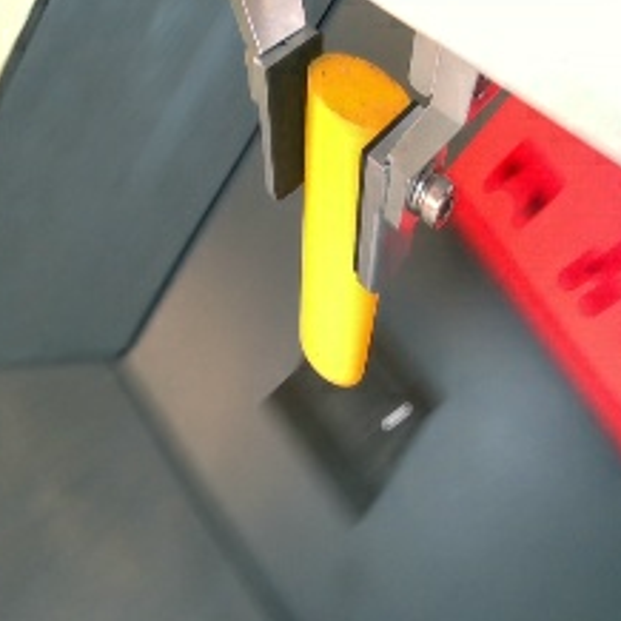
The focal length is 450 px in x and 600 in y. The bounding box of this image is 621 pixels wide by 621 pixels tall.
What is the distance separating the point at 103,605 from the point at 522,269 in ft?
1.401

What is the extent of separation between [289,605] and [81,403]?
11.00 inches

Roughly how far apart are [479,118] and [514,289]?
12.9 cm

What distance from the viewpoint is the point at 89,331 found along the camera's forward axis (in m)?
0.507

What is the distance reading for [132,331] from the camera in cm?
51.8

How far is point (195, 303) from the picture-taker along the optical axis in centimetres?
49.8

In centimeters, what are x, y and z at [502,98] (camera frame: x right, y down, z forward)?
(17.5, -14.5, 39.9)

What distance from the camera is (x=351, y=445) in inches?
16.50

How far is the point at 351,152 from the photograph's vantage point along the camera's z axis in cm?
12.7

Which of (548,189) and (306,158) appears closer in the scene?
(306,158)

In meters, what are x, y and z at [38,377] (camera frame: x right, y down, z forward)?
(-0.307, 0.057, 0.501)

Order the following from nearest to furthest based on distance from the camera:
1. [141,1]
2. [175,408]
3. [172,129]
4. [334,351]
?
[334,351] → [141,1] → [172,129] → [175,408]

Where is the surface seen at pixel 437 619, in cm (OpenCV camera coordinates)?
(11.2, 20.5, 39.1)

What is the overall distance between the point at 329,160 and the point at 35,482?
454 millimetres

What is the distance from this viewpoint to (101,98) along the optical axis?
0.437 metres

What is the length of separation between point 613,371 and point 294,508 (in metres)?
0.290

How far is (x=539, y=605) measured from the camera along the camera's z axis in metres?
0.364

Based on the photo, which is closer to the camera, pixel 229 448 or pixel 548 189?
pixel 548 189

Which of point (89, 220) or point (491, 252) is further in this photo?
point (89, 220)

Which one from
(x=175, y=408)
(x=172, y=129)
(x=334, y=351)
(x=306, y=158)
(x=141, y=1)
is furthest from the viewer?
(x=175, y=408)

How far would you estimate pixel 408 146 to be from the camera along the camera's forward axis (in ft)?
0.345

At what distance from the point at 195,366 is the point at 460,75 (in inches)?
17.24

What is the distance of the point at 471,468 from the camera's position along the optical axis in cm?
38.9
